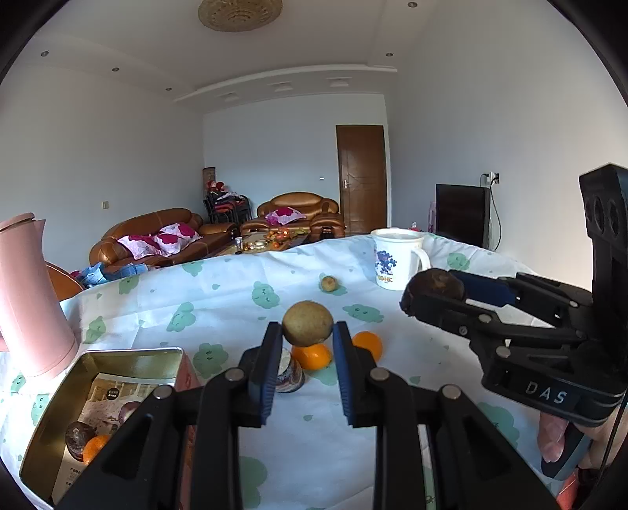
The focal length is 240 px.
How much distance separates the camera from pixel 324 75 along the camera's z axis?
2.874 metres

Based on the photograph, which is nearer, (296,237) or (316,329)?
(316,329)

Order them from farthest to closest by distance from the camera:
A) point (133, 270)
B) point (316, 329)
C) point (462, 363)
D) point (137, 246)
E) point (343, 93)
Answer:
point (343, 93) → point (137, 246) → point (133, 270) → point (462, 363) → point (316, 329)

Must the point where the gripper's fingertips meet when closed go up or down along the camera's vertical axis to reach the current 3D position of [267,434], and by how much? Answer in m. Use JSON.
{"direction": "down", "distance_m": 0.101}

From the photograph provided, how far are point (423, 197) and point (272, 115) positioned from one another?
123.59 inches

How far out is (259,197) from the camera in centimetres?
432.0

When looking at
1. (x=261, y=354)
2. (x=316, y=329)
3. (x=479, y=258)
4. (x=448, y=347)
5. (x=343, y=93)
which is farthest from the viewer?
(x=343, y=93)

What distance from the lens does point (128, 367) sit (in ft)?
0.643

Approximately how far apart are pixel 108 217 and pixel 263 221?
7.314ft

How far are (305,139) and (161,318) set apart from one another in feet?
14.278

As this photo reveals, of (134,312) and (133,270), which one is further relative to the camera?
(133,270)

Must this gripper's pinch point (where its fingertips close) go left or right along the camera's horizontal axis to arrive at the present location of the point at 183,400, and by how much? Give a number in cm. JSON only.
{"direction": "left", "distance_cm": 4.3}

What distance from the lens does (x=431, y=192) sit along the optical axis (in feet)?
7.628

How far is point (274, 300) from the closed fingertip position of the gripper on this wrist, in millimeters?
275

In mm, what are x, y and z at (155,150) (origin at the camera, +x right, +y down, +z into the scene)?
(-2281, -1776, 2746)

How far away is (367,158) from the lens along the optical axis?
13.036ft

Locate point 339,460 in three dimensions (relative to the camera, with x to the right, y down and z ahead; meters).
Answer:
(0.024, 0.142, 0.134)

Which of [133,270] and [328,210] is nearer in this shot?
[133,270]

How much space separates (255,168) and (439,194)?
3.429 m

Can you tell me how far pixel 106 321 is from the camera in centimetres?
29.6

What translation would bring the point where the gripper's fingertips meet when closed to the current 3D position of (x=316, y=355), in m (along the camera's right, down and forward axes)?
(0.010, 0.052, 0.096)

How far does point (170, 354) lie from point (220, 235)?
3.239 metres

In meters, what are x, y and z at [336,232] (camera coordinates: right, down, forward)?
(0.413, -0.512, 3.345)

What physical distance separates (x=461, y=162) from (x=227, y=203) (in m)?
3.573

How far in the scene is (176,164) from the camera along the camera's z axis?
3.328 m

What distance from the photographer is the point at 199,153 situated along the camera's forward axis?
3.972 metres

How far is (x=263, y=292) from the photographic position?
414 mm
